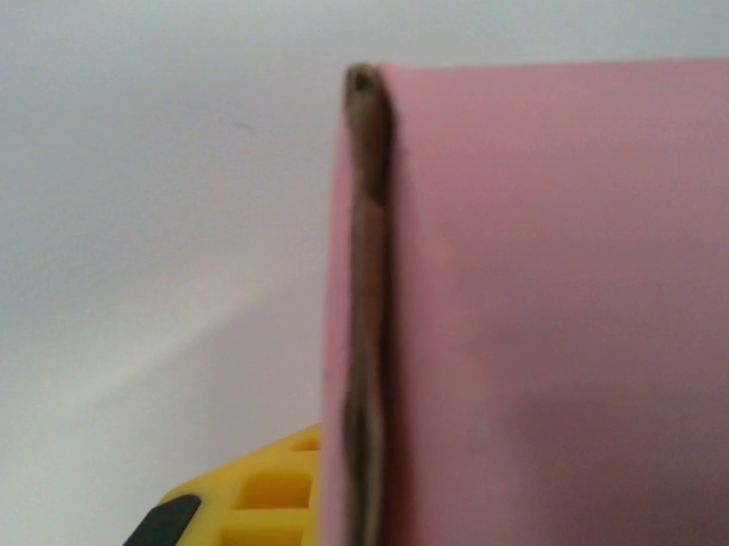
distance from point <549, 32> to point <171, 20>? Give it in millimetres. 215
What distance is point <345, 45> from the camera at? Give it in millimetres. 251
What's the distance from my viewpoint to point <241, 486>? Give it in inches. 2.6
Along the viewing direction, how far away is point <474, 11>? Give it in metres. 0.270
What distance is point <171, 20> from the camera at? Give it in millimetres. 236
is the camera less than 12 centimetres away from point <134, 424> no
